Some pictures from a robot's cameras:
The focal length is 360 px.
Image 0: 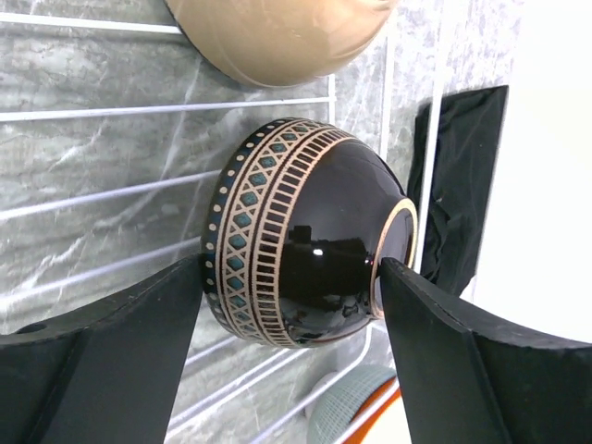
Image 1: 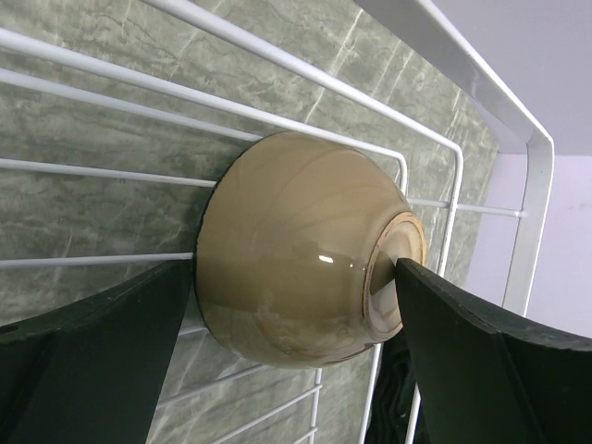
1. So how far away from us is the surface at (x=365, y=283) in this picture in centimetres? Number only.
12.8
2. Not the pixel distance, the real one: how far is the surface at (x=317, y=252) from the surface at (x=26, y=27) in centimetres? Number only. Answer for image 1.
11.6
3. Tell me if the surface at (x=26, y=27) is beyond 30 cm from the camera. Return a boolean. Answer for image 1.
false
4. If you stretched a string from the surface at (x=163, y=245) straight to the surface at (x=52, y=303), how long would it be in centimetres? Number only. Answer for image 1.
4.5
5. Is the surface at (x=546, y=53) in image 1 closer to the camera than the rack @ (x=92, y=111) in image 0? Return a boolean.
false
